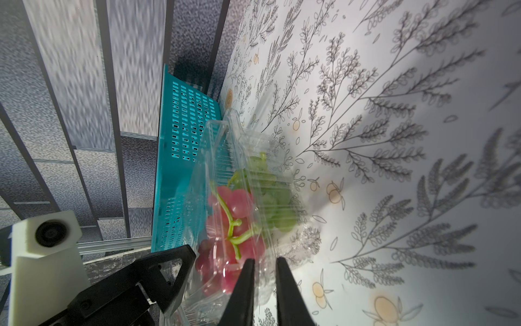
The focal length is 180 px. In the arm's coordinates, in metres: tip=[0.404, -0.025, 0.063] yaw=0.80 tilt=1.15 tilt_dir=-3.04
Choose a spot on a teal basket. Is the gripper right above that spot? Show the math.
Teal basket: pixel (188, 107)
Spot straight below the gripper: (335, 253)
Offset right in the image ~ -0.215 m
Offset up in the image ~ 0.168 m
Image right, in the arm's axes = (cos(yaw), sin(yaw)) = (cos(0.80), sin(0.80)) = (0.697, 0.717)
Image up, in the arm's axes = (-sin(yaw), cos(yaw)) = (-0.717, 0.697)
Move = offset right * image right + offset up * image up = -0.215 * (0.697, 0.717) + 0.168 * (-0.717, 0.697) = (-0.270, -0.037) m
Target = tip + move = (0.404, -0.025) + (-0.270, -0.037) = (0.134, -0.062) m
Distance to move = sqrt((-0.270)**2 + (-0.037)**2) = 0.273 m
Lined up (within 0.02 m)? 0.273 >= 0.02, so no
